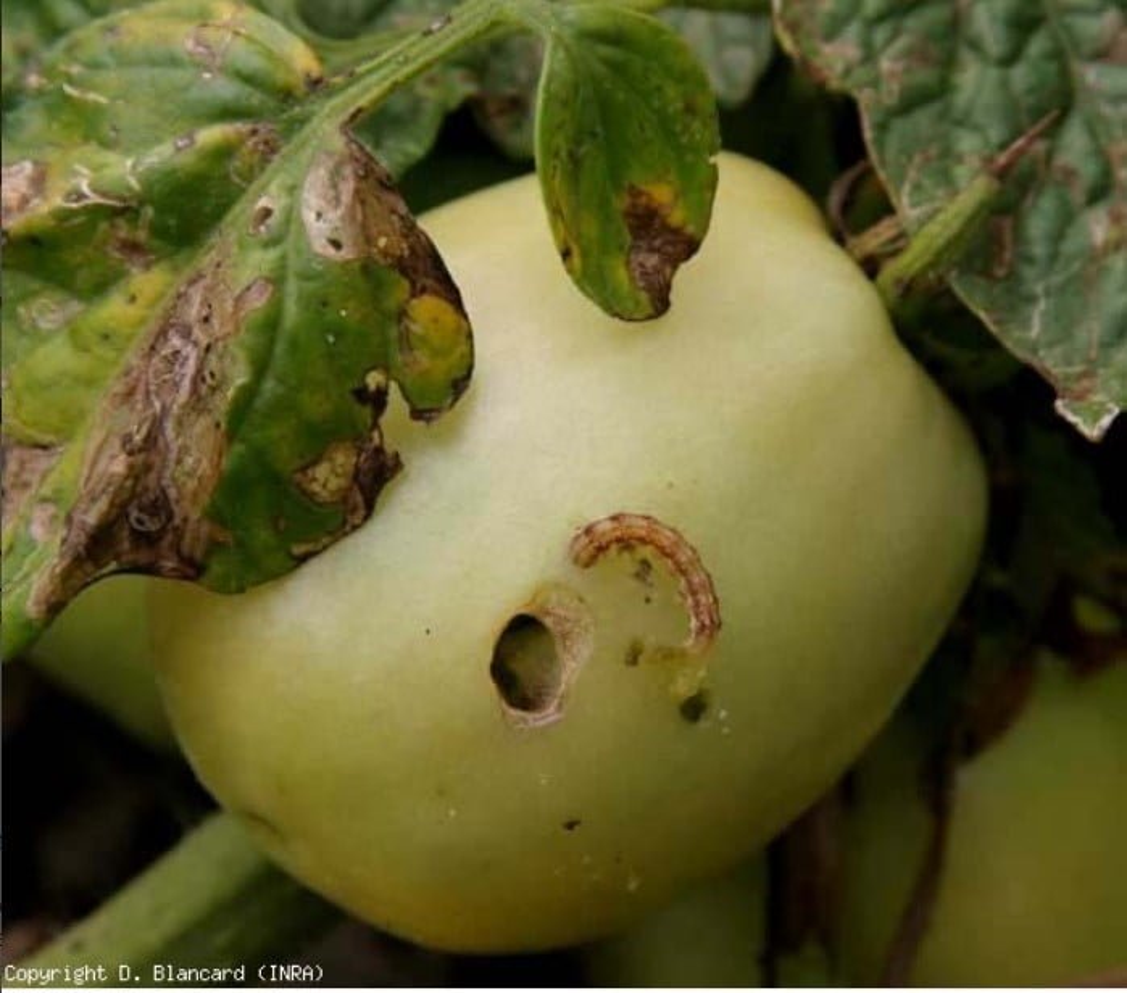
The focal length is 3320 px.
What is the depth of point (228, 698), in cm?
29.4
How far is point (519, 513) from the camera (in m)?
0.283
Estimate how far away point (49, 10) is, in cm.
33.3
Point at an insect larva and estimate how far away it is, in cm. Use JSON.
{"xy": [669, 555], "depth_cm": 28.2}
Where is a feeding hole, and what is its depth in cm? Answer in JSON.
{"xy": [540, 655], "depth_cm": 28.8}
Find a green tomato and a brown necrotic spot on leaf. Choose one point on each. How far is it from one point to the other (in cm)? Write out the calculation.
Green tomato: pixel (598, 589), depth ≈ 28.3 cm
Brown necrotic spot on leaf: pixel (395, 245), depth ≈ 28.5 cm
Gap across the image ≈ 3.4 cm
Depth gap = 28.5 − 28.3 = 0.2 cm
Straight-line distance = √(gap across the image² + depth gap²) = √(3.4² + 0.2²) = 3.4 cm
